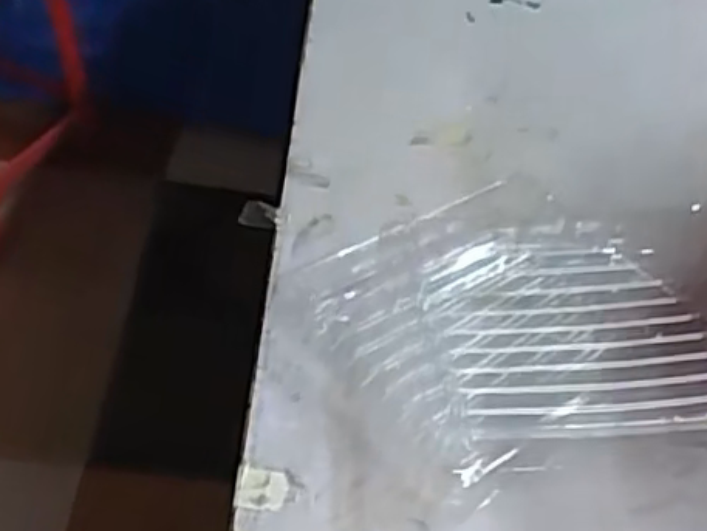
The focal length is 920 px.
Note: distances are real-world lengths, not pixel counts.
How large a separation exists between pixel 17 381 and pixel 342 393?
91.9 centimetres

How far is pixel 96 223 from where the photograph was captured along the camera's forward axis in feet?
4.481

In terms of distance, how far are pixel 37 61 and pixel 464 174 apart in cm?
104.1

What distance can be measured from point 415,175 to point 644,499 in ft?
0.796

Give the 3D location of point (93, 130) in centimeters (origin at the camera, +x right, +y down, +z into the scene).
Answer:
(-40.1, -20.6, 145.1)

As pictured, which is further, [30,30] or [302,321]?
[30,30]

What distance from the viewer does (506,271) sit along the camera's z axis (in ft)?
1.580

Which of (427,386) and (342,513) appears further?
(427,386)

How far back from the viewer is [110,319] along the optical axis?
127.5 cm

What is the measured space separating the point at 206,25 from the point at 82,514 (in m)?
0.747

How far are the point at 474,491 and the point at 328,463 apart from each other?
0.065m

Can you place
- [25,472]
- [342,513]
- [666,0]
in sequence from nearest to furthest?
[342,513], [666,0], [25,472]

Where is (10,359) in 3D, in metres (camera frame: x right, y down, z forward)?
(-0.464, 0.129, 1.258)

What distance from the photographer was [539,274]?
1.566 feet

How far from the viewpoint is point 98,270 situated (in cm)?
131.8

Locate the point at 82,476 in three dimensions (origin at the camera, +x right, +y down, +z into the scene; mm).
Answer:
(-332, 259, 1131)

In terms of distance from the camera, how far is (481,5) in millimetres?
745

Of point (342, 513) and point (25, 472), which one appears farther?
point (25, 472)

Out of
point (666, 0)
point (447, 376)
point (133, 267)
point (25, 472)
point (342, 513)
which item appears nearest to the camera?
point (342, 513)

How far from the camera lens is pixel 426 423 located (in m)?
0.421

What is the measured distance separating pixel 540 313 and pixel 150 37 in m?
1.162

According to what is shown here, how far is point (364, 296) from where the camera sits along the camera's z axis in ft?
1.551

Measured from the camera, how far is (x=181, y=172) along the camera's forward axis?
153.8cm
